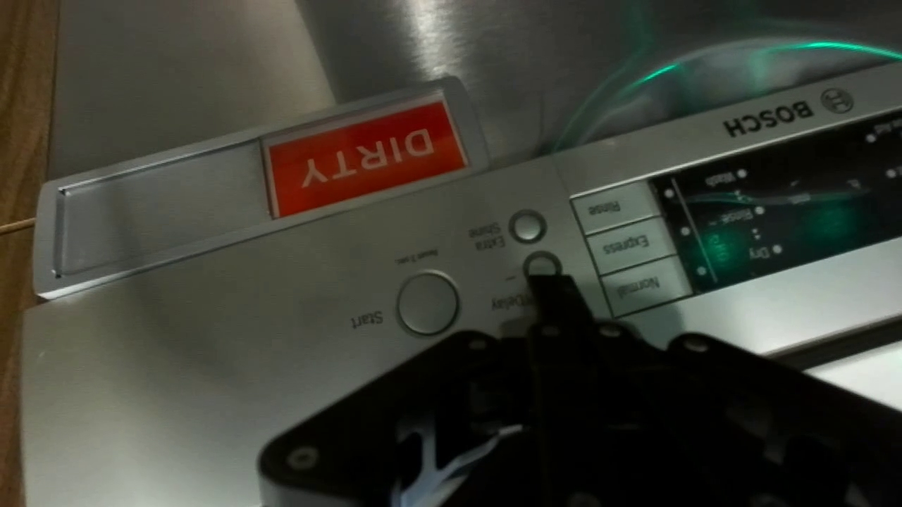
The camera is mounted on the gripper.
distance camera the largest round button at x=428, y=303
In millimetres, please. 178 millimetres.
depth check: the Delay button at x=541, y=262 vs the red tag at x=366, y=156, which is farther The red tag.
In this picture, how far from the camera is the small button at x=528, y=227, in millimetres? 184 millimetres.
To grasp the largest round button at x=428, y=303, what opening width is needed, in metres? 0.022 metres.
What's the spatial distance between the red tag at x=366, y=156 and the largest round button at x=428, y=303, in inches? 2.7 inches.
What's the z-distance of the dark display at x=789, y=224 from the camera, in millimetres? 183 millimetres.
